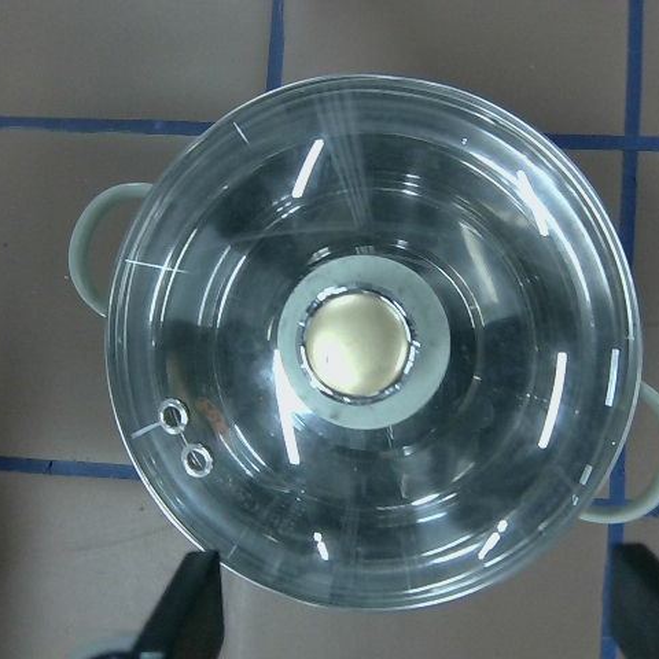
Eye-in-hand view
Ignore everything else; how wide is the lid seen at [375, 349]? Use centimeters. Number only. 24.5
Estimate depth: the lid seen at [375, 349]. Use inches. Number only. 9.1
